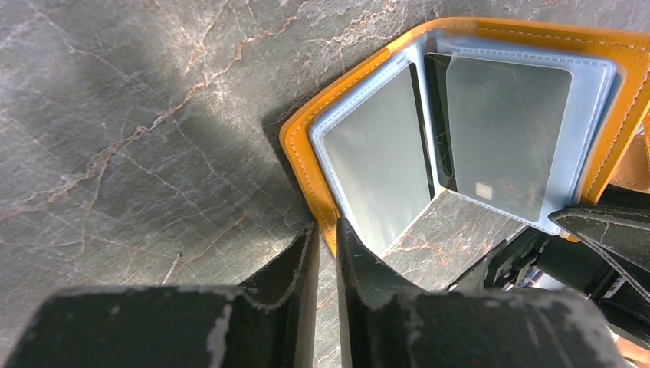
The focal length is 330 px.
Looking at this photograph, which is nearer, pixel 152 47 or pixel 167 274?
pixel 152 47

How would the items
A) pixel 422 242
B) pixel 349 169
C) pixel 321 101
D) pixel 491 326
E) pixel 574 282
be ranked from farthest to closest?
1. pixel 574 282
2. pixel 422 242
3. pixel 349 169
4. pixel 321 101
5. pixel 491 326

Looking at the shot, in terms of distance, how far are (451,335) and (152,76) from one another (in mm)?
93

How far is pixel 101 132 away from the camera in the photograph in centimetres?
8.7

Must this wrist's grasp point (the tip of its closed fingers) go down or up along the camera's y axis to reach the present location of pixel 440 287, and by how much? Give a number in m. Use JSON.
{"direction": "down", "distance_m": 0.067}

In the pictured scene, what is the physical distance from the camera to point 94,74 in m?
0.081

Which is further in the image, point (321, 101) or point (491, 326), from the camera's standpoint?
point (321, 101)

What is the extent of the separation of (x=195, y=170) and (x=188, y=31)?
0.042 meters

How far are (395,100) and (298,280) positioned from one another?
0.089 m

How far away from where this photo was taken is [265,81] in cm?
10.8

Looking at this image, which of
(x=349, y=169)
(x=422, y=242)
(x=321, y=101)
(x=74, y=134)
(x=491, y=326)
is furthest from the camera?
(x=422, y=242)

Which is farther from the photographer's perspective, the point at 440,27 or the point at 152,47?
the point at 440,27

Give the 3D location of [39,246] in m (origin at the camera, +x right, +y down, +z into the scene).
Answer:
(-0.080, 0.017, 0.090)

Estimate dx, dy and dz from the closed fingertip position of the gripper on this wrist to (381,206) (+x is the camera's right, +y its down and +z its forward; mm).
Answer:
(27, -8, 12)

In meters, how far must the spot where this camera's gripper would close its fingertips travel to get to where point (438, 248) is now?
0.126

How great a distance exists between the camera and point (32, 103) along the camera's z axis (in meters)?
0.077

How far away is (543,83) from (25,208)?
156 mm

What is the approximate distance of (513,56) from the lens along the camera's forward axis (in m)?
0.110

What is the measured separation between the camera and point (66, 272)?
9.7 cm

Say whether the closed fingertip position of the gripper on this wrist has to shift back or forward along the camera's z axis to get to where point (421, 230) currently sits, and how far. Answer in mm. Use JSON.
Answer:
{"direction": "forward", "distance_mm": 66}

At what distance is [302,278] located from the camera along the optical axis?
0.082 metres

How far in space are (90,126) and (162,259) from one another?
50 millimetres

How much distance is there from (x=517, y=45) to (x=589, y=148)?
45mm

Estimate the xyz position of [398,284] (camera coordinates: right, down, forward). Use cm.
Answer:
(1.6, 2.3, 7.7)

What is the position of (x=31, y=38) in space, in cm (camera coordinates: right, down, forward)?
(-6.5, -3.2, 7.2)

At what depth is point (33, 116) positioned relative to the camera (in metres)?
0.078

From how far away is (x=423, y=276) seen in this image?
247 mm
